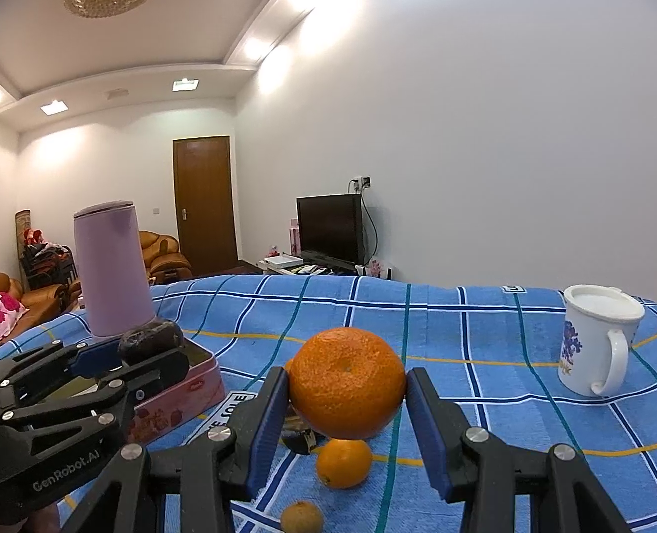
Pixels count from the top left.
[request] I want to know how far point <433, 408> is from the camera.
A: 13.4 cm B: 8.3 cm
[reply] B
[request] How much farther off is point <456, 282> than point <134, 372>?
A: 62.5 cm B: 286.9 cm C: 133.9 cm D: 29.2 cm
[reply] C
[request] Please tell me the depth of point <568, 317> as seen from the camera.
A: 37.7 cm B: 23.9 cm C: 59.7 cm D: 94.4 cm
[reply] B
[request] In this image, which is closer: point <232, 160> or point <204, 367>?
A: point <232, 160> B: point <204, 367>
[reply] B
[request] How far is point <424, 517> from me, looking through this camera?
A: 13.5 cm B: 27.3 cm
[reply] A
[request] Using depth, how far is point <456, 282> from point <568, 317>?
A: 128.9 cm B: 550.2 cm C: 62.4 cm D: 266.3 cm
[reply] A
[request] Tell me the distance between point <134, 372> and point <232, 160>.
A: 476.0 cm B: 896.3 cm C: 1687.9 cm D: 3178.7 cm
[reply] A
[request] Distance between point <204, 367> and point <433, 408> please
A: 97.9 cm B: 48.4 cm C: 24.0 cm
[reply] C
